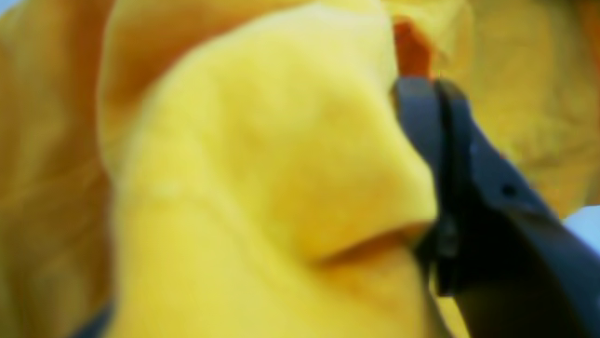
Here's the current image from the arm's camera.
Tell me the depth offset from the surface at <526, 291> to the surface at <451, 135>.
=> 2.1 cm more distance.
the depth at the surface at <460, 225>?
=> Somewhere near 9.0 cm.
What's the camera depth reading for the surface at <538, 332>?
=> It's about 6.7 cm away.
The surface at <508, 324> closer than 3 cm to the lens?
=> no
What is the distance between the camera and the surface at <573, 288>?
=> I'd say 6.1 cm.
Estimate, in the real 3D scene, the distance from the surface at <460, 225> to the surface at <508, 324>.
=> Around 2.0 cm.
